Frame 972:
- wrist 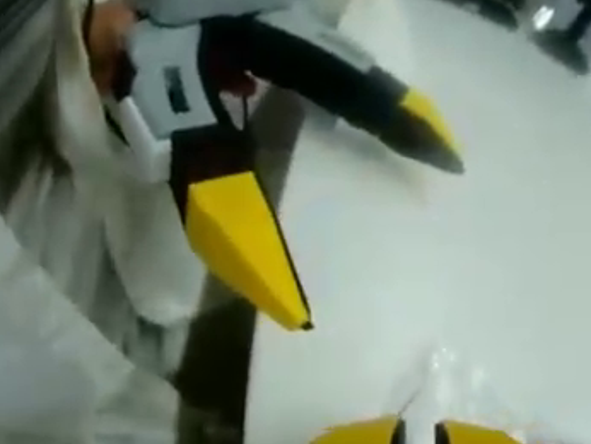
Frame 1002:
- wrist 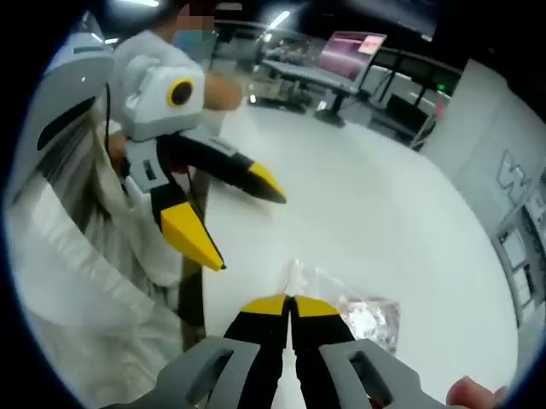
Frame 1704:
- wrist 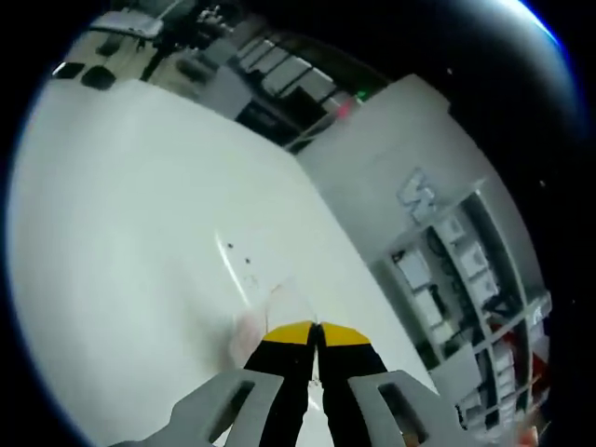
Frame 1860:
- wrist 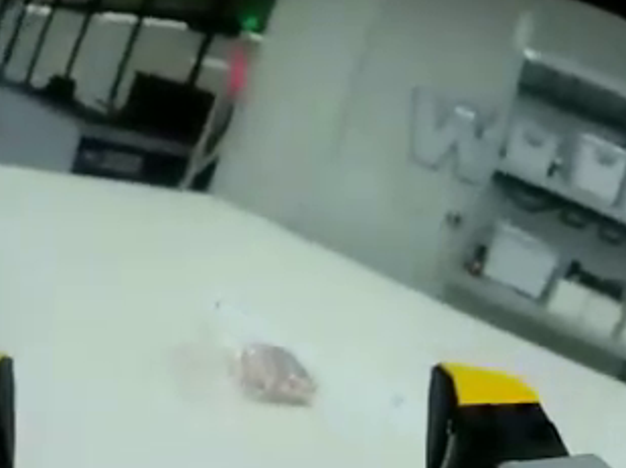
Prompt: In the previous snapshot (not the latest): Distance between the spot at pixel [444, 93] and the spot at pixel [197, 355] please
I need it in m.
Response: 3.289 m

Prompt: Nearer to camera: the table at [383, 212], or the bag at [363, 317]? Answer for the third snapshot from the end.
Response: the bag

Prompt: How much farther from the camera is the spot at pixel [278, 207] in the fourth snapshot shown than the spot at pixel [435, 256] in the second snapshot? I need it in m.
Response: 2.667 m

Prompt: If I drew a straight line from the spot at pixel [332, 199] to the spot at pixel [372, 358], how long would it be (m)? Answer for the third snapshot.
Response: 2.561 m

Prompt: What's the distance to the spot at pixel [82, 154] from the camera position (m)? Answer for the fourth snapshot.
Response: 2.064 m

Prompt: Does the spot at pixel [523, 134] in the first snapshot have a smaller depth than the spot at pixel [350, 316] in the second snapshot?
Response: nope

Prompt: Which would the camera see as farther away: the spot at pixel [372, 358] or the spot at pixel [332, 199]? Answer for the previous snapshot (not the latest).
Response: the spot at pixel [332, 199]

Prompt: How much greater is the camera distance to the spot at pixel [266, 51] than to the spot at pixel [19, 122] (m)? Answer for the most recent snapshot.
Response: 0.895 m

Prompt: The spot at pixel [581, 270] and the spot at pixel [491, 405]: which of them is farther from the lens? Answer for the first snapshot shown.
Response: the spot at pixel [581, 270]

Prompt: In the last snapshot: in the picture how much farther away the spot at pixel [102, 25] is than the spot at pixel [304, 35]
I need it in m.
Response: 0.868 m

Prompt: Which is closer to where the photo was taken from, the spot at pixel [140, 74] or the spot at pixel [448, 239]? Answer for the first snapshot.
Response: the spot at pixel [140, 74]

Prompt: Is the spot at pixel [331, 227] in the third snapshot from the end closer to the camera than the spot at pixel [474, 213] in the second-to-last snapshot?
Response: yep

